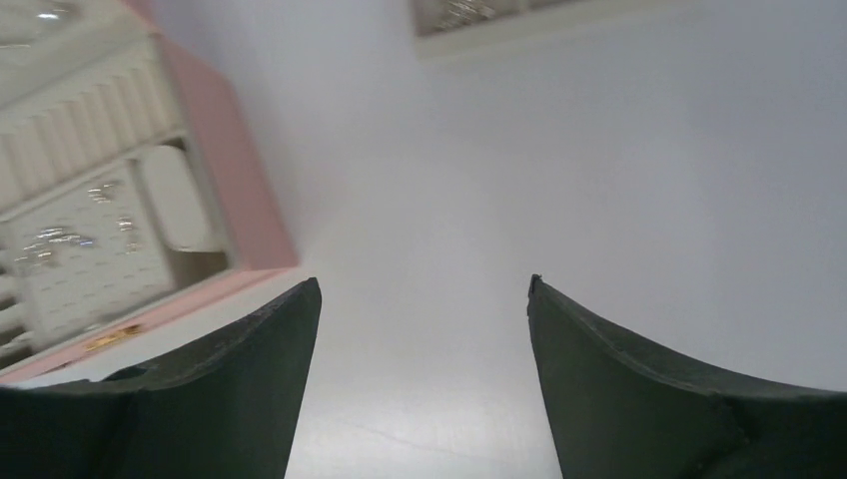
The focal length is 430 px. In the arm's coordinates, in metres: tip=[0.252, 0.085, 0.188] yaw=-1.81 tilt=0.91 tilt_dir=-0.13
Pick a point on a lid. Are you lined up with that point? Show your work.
Lid: pixel (60, 34)
Where the gripper would land if lowered vertically: (454, 263)
Gap right in the picture: about -0.255 m
Gap up in the picture: about 0.153 m
Picture right, in the arm's axes = (cos(yaw), sin(yaw)) = (cos(-1.81), sin(-1.81)) = (-0.237, -0.972)
Picture up, in the arm's axes = (-sin(yaw), cos(yaw)) = (0.972, -0.237)
Move = gap right * picture right + gap up * picture up = -0.255 * (-0.237, -0.972) + 0.153 * (0.972, -0.237) = (0.209, 0.212) m
New position = tip + move = (0.252, 0.085) + (0.209, 0.212) = (0.461, 0.297) m
Distance to move = sqrt(0.209^2 + 0.212^2) = 0.298 m
Lined up (within 0.02 m)? 0.298 >= 0.02, so no
